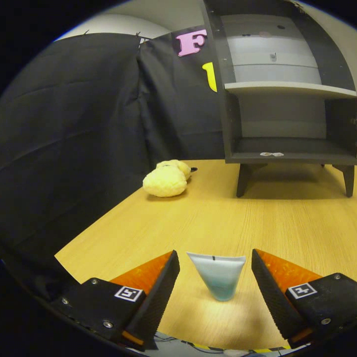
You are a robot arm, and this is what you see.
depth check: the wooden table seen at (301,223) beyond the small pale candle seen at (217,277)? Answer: Yes
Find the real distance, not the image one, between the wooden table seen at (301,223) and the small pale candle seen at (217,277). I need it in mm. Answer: 248 millimeters
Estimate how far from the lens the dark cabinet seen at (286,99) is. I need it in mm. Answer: 399 millimeters
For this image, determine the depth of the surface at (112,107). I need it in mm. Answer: 823 millimeters
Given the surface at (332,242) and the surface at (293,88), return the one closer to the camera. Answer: The surface at (332,242)
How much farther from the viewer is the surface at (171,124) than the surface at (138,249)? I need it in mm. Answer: 623 millimeters
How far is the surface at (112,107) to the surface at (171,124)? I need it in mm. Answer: 394 millimeters
